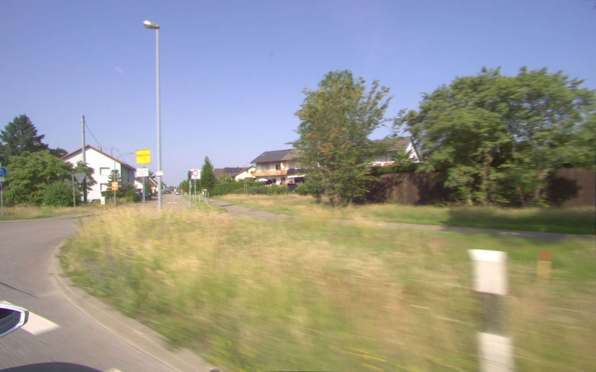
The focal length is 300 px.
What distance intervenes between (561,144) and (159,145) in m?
17.9

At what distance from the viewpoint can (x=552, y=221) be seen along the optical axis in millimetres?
10403

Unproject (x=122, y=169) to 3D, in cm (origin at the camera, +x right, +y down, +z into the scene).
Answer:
(-3218, -393, 5577)

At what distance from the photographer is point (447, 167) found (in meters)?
17.5

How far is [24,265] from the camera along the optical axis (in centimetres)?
602

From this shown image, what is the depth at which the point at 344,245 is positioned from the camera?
715cm

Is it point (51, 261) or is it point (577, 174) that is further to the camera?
point (577, 174)

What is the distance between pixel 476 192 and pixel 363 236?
39.2 feet

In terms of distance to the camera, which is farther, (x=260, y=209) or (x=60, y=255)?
(x=260, y=209)

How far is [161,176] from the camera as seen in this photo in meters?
13.6

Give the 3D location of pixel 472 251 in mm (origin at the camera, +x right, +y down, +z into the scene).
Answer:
(3296, 1083, 5764)

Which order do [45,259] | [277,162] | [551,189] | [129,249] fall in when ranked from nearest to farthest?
[129,249], [45,259], [551,189], [277,162]

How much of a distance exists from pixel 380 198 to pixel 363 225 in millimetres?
14440

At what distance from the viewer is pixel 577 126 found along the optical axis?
1307 cm

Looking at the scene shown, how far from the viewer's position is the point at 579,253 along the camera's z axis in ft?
18.2

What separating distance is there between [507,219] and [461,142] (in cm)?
503

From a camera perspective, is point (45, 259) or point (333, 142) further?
point (333, 142)

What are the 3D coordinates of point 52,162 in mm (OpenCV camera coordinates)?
(-23252, -2608, 28830)

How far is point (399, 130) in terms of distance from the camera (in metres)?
18.4

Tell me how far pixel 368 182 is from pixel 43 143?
269ft

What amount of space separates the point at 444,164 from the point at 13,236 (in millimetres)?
18956

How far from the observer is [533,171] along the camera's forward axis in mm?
15312

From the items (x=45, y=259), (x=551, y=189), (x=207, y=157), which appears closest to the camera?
(x=45, y=259)
